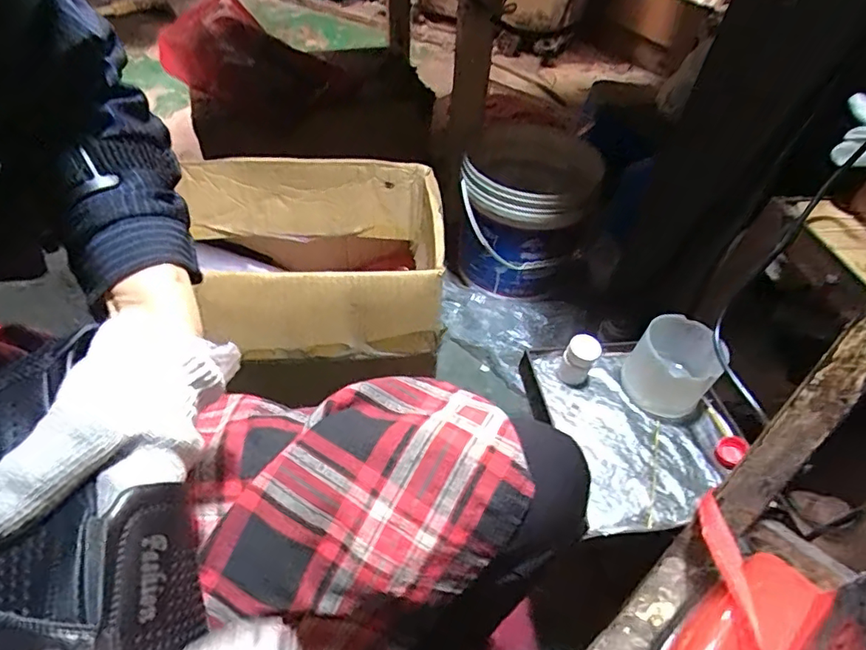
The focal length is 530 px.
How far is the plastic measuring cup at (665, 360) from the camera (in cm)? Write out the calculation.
Edges: (702, 323), (643, 410)
Physical size ≈ 11.9 cm
Size in the image = √((702 - 643)² + (410 - 323)²) = 105 px
Distance = focal length · physical size / size in the image = 530 · 11.9 / 105 = 60.1 cm
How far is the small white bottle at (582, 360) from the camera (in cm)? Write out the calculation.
Edges: (592, 336), (564, 383)
Physical size ≈ 6.2 cm
Size in the image = √((592 - 564)² + (383 - 336)²) = 55 px
Distance = focal length · physical size / size in the image = 530 · 6.2 / 55 = 59.7 cm
